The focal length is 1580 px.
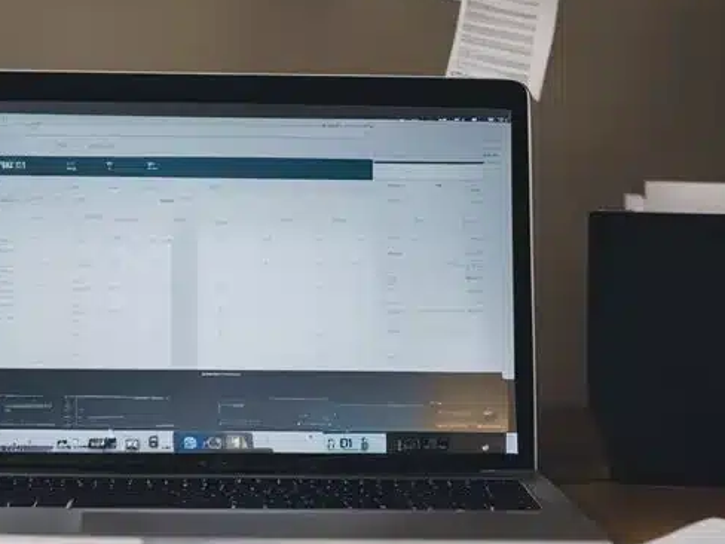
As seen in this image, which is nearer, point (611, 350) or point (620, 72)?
point (611, 350)

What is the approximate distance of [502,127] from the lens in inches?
37.6

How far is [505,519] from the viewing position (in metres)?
0.80

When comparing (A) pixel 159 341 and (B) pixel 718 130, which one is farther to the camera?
(B) pixel 718 130

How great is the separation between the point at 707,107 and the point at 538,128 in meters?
0.12

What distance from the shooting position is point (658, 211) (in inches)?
37.6

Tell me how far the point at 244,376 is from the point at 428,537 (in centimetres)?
20

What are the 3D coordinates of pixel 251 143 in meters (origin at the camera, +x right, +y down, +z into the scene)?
(-0.07, -0.08, 0.94)

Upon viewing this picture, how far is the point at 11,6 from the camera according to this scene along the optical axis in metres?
1.09

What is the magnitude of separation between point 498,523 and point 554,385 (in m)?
0.36

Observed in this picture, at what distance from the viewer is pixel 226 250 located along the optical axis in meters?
0.93

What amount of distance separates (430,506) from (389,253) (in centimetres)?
17

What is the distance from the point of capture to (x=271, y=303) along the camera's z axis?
3.05 ft

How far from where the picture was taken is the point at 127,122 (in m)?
0.93

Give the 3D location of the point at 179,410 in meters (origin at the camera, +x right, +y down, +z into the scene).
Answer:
(-0.11, 0.08, 0.92)

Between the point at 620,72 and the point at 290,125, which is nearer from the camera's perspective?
the point at 290,125

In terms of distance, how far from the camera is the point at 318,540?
753 mm

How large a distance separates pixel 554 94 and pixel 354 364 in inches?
12.3

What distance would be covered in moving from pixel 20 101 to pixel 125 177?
78mm

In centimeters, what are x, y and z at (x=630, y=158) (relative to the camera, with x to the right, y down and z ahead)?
(19, -8, 114)

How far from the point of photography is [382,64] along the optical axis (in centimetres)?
112
